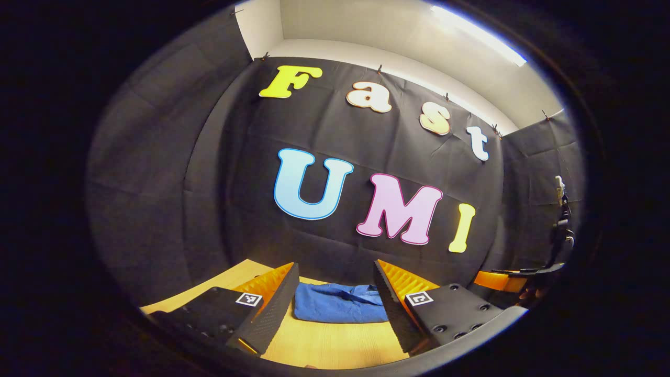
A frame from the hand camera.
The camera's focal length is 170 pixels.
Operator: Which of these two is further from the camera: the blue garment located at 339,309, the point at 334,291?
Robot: the point at 334,291
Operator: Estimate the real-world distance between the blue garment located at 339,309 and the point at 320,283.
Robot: 21.3 centimetres
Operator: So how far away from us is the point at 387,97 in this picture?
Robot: 76.3 centimetres
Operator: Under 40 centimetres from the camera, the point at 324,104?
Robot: nope
